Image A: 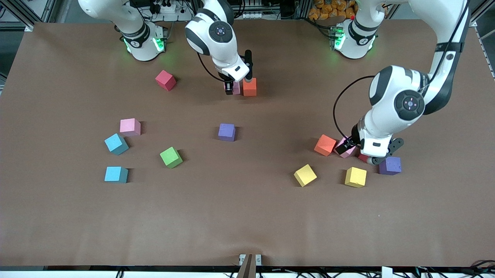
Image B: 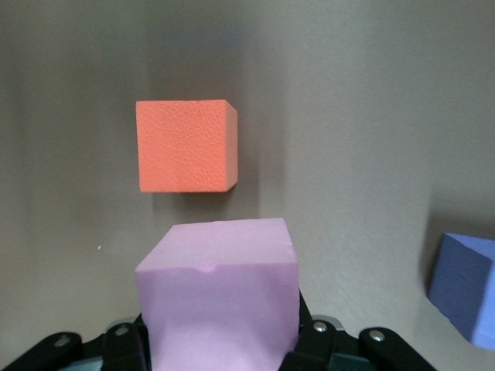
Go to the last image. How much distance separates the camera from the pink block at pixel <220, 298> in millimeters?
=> 106
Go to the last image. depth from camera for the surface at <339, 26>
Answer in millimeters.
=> 232
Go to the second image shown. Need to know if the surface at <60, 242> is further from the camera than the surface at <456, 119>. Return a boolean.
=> true
